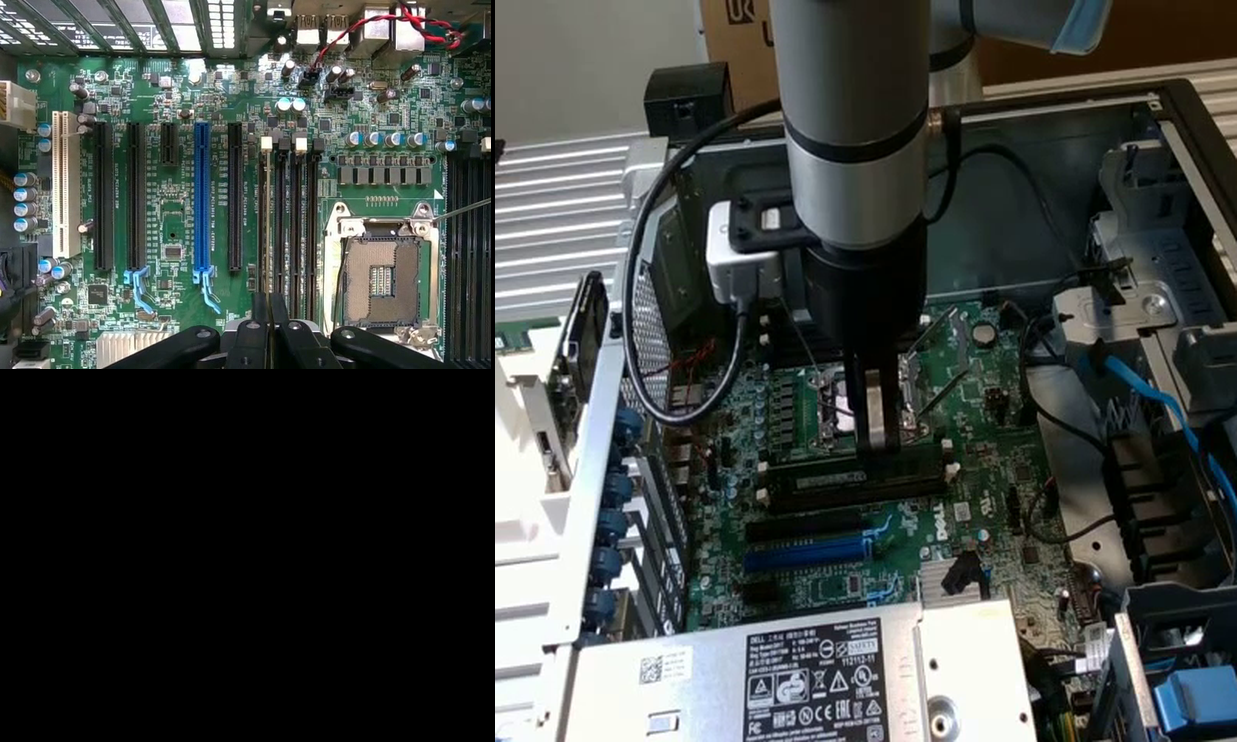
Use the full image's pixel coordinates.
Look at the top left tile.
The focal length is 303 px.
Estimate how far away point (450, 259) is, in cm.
19.8
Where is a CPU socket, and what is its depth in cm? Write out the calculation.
Position in the image: (382, 277)
Edges: (380, 326), (381, 238)
Span in the image = √((381 − 380)² + (326 − 238)²) = 88 px
Actual span ≈ 5.8 cm
Depth = focal length × actual span ÷ span in the image = 303 × 5.8 ÷ 88 = 20.0 cm
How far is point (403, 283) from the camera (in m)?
0.197
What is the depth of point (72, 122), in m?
0.177
